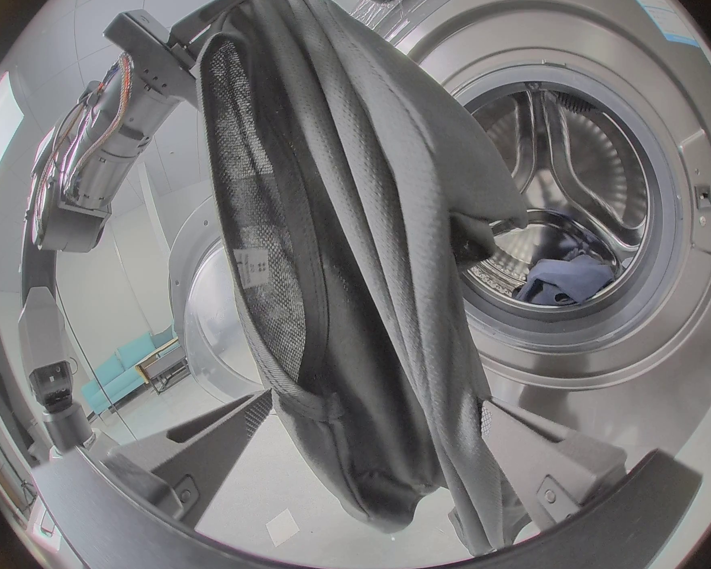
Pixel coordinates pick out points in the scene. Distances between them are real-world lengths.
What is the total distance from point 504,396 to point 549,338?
0.147 meters

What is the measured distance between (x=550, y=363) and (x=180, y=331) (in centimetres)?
62.2

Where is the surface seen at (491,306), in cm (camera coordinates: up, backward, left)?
(-3.4, -29.4, -21.6)

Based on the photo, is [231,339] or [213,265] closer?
[213,265]

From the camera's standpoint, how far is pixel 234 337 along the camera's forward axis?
0.351m

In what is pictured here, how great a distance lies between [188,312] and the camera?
11.37 inches

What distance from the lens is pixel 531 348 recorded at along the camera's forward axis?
0.222m

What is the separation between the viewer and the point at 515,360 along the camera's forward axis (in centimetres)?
25.2

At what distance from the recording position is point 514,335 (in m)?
0.238

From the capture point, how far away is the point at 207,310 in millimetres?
323

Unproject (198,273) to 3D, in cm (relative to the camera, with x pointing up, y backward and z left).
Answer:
(1.8, -28.7, 25.0)

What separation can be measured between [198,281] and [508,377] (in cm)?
51.6

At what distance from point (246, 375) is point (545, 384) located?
512mm

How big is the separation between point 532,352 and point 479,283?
138 mm

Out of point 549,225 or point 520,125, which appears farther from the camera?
point 549,225

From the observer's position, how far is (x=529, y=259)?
44.6 cm

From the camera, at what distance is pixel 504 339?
0.824 ft

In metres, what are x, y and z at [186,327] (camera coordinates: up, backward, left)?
(-0.069, -0.286, 0.280)

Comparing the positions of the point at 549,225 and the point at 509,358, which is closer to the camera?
the point at 509,358

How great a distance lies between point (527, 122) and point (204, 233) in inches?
25.26

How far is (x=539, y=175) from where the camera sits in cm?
30.8
